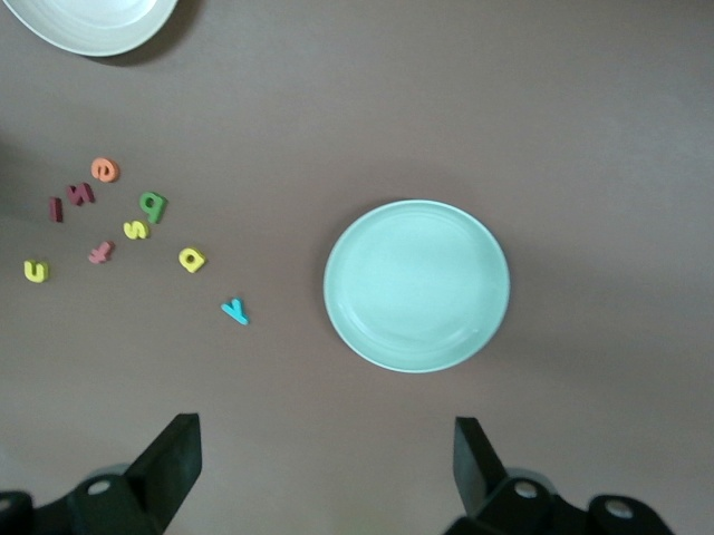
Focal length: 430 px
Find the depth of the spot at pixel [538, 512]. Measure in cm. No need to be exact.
10 centimeters from the camera.
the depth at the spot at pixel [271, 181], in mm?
472 millimeters, roughly.
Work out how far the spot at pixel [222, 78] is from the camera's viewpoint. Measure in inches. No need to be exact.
18 inches, roughly.
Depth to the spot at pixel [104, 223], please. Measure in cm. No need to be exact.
Estimated at 50 centimeters.
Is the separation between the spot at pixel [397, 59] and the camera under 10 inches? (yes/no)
no
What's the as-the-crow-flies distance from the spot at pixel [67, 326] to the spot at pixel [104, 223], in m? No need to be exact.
It's about 0.15 meters.
